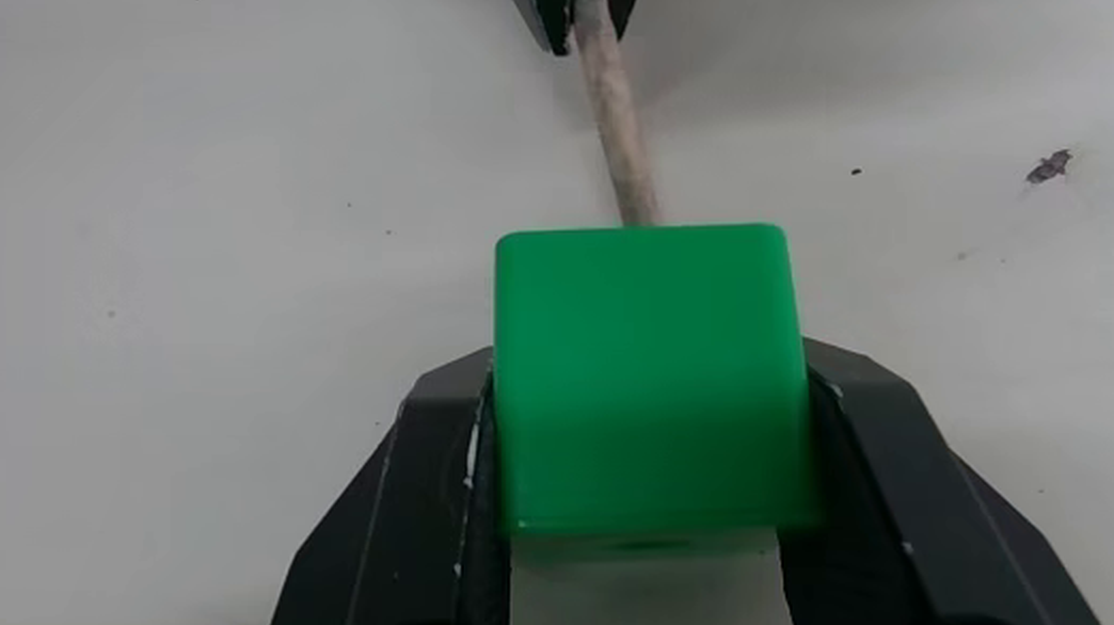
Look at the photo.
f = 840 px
Quick check: width of the dark green block in millimeters? The estimated width of the dark green block is 28 millimetres.
